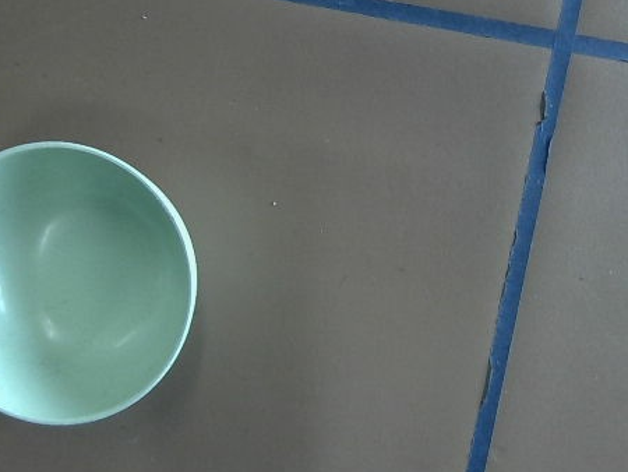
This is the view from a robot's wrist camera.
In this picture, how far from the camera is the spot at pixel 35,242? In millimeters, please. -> 355mm
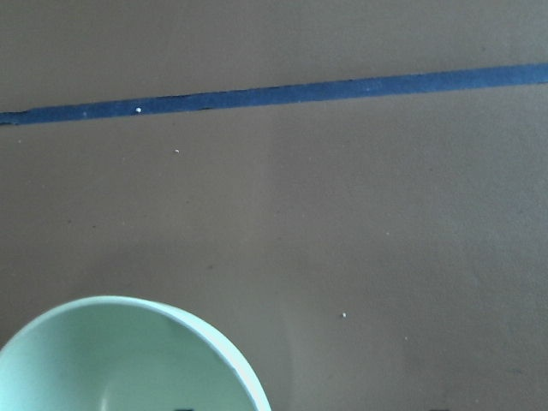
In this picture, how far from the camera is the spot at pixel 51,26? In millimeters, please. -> 247mm
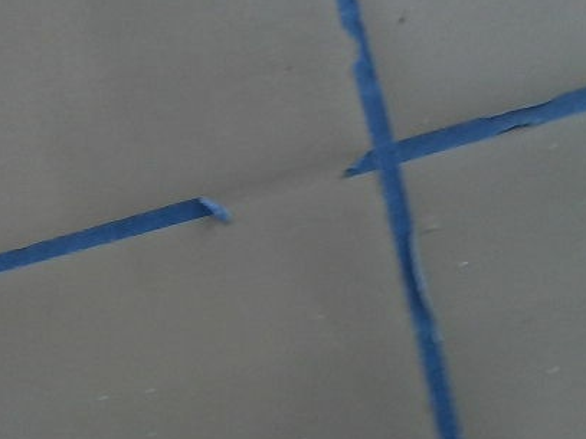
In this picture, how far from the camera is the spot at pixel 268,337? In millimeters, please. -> 314mm
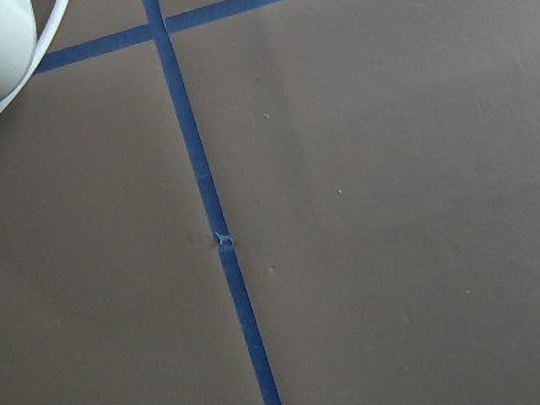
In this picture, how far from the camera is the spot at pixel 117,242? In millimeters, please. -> 344mm
